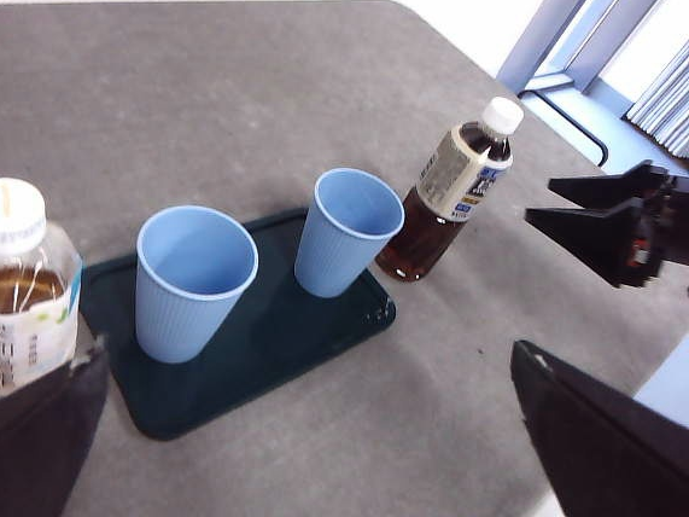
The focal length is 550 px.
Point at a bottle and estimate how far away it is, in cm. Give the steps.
Pixel: (473, 154)
Edge pixels: (425, 168), (475, 207)
Apparent span = √((475 − 425)² + (207 − 168)²) = 63 px
Actual span ≈ 5.7 cm
Depth = focal length × actual span / apparent span = 550 × 5.7 / 63 = 49.8 cm
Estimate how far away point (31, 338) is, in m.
0.26
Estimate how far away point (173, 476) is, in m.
0.38
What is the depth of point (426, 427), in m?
0.48
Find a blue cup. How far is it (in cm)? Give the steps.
Pixel: (197, 254)
Edge pixels: (195, 356), (198, 206)
Apparent span = √((198 − 195)² + (356 − 206)²) = 150 px
Actual span ≈ 11.8 cm
Depth = focal length × actual span / apparent span = 550 × 11.8 / 150 = 43.3 cm
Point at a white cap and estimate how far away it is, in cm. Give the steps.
Pixel: (4, 208)
Edge pixels: (4, 178), (4, 255)
Apparent span = 255 − 178 = 77 px
Actual span ≈ 3.3 cm
Depth = focal length × actual span / apparent span = 550 × 3.3 / 77 = 23.6 cm
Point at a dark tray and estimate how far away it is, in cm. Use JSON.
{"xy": [280, 330], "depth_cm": 49.2}
